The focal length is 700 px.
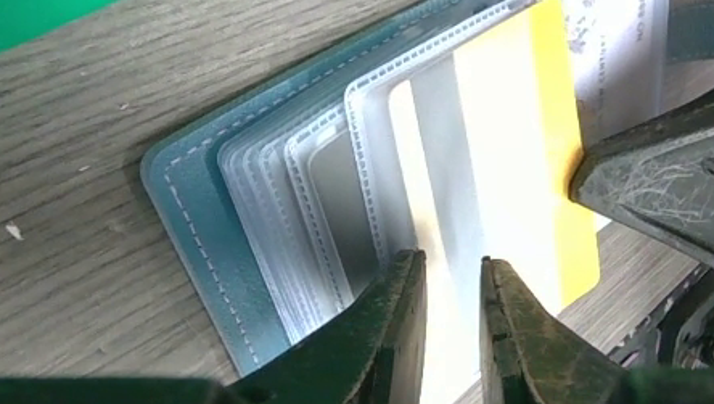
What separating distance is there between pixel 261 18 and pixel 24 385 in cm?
9.7

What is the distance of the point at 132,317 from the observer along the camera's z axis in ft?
0.435

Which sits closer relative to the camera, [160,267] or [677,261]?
[160,267]

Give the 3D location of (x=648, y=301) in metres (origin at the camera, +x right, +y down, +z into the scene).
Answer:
(0.132, 0.045, 0.299)

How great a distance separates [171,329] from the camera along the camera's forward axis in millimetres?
139

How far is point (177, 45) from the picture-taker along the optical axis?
117mm

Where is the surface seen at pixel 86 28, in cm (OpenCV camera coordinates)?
(-3.9, -2.5, 10.7)

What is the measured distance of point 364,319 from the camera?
0.105 metres

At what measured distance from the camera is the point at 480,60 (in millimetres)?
146

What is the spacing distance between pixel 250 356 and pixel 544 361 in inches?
3.06

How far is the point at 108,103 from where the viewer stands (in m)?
0.114

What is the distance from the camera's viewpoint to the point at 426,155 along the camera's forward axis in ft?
0.482

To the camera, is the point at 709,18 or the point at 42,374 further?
the point at 709,18

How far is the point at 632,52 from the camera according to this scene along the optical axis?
0.193 m

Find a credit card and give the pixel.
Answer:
(510, 132)

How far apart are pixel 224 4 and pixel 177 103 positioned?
0.018m

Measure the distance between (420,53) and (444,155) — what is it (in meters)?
0.023

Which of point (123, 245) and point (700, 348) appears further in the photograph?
point (700, 348)
